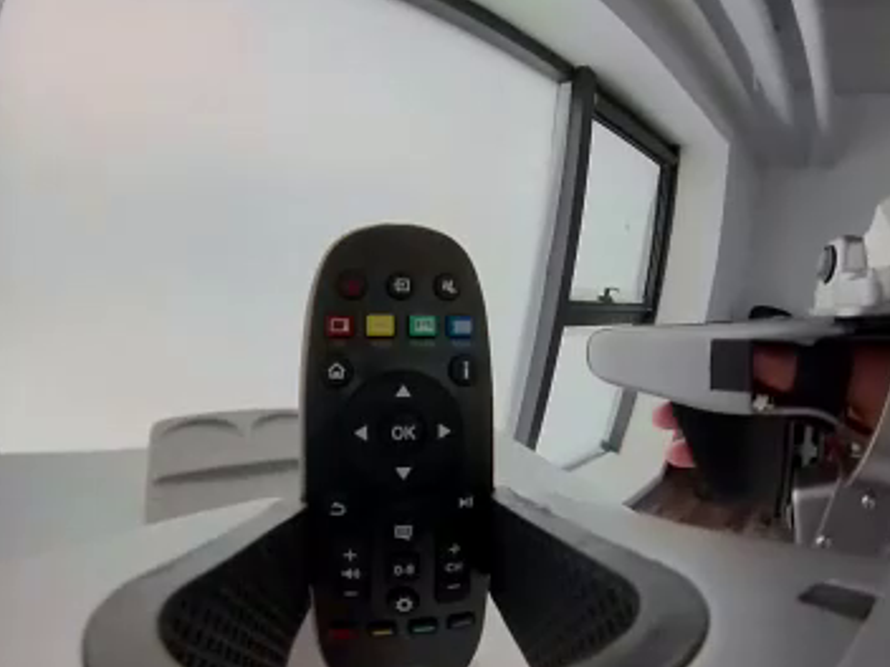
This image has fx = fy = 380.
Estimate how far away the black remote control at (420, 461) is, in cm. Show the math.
Physical span ≈ 4.6 cm
Endpoints: (304, 461), (491, 461)
Span in pixels = 491 - 304 = 187 px
Distance from the camera = focal length × physical span / span in pixels = 380 × 4.6 / 187 = 9.3 cm
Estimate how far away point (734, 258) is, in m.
1.669
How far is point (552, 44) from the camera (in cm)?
99.5
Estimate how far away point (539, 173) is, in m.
1.204
